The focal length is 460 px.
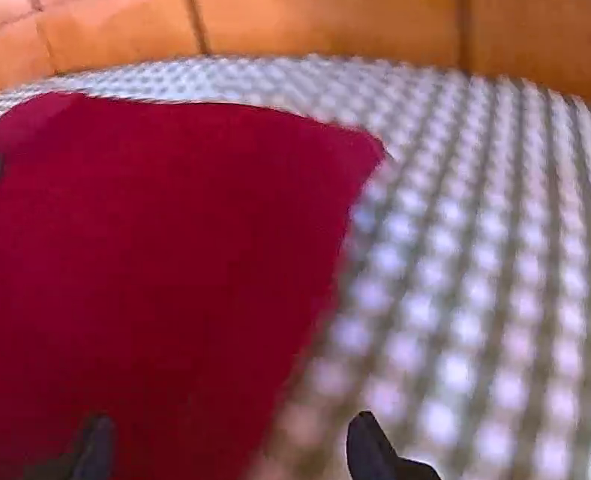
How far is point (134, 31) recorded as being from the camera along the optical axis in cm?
72.0

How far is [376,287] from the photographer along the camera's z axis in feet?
0.849

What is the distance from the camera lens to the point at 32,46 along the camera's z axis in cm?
85.4

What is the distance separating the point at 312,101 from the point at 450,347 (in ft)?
1.041

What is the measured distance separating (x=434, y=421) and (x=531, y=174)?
23.5 cm

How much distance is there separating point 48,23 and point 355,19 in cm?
63.6

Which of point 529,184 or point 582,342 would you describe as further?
point 529,184

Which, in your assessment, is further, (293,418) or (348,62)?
(348,62)

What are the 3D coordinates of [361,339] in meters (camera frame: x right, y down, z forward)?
(0.034, 0.049, 0.232)

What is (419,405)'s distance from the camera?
199mm

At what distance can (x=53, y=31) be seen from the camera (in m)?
0.799

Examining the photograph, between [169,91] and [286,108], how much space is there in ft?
0.609

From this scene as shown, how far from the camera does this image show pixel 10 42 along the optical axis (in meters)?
0.877

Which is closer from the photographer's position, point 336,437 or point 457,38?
point 336,437

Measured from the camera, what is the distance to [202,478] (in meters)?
0.166

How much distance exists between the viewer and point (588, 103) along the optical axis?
1.458 ft

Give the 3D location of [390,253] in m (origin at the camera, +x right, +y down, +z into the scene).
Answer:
(0.058, 0.007, 0.281)

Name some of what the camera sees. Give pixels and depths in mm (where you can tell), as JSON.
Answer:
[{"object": "dark red garment", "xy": [108, 286]}, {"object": "green-and-white checked bed", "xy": [563, 294], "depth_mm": 241}]
